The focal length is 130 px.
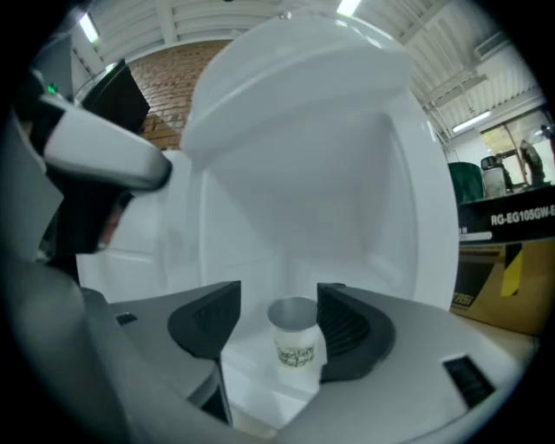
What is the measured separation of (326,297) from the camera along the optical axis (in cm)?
7.5

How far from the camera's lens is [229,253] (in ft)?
0.723

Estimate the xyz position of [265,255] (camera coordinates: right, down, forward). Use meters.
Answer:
(-0.029, 0.086, 0.299)

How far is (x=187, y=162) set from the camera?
0.170 meters

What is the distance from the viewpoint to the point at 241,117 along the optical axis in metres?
0.130

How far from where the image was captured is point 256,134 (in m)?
0.156

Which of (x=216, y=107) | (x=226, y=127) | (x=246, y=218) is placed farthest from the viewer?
(x=246, y=218)

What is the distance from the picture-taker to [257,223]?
0.280 metres

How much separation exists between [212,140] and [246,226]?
16.4 centimetres

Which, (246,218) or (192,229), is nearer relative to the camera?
(192,229)

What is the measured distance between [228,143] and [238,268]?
0.215 metres

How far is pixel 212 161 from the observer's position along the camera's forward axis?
183 millimetres

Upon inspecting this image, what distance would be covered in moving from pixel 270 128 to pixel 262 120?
0.016 metres

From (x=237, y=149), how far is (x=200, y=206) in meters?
0.103

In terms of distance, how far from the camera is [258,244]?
283 millimetres

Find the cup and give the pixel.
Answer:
(296, 337)

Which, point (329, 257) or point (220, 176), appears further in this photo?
point (329, 257)

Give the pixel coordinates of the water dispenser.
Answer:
(303, 146)

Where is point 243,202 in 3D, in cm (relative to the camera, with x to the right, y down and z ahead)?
(-6.7, -3.2, 24.7)
